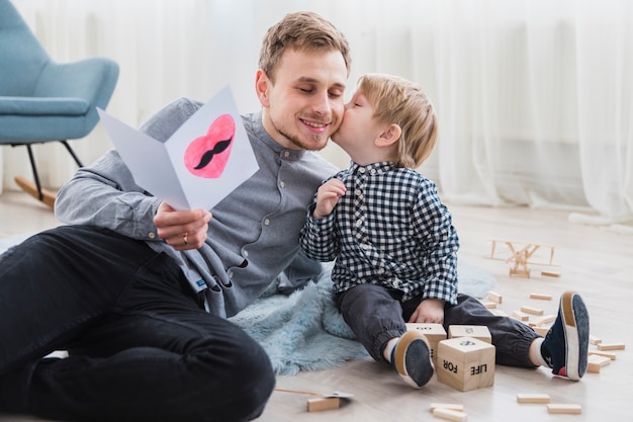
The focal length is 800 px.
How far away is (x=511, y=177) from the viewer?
311cm

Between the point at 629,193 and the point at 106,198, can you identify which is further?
the point at 629,193

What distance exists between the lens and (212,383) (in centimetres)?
107

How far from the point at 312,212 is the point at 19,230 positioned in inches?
55.9

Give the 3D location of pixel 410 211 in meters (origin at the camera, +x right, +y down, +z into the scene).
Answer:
(0.17, 0.00, 1.49)

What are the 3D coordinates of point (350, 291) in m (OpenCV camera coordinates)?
(0.06, 0.15, 1.51)

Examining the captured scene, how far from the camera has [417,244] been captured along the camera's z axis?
1517 mm

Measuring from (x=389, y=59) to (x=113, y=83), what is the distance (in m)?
1.10

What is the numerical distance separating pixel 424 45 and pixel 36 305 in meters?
2.34

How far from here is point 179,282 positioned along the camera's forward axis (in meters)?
1.33

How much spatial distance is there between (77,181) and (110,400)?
457 millimetres

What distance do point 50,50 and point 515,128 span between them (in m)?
2.13

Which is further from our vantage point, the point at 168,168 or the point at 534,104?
the point at 534,104

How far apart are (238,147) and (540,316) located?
0.87m

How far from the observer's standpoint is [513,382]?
52.6 inches

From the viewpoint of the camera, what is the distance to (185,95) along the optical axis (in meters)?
3.60

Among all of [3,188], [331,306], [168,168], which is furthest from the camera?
[3,188]

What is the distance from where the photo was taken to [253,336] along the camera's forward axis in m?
1.51

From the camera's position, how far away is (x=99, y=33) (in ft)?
12.2

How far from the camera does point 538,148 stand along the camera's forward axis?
2992 mm

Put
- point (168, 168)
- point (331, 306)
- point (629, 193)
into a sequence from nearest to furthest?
point (168, 168) < point (331, 306) < point (629, 193)

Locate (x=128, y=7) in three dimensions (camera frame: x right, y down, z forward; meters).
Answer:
(-0.85, -0.92, 3.62)

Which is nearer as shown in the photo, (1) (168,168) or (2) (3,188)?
(1) (168,168)
